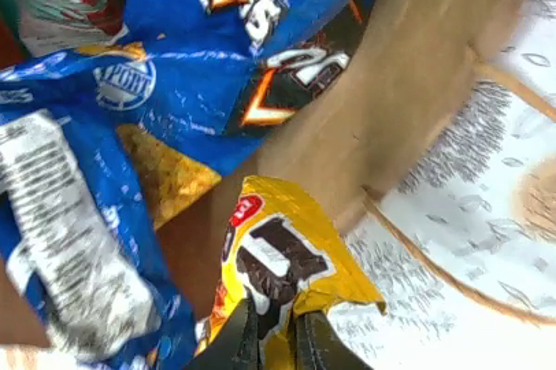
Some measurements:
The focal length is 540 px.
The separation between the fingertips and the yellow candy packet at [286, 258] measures 23mm.
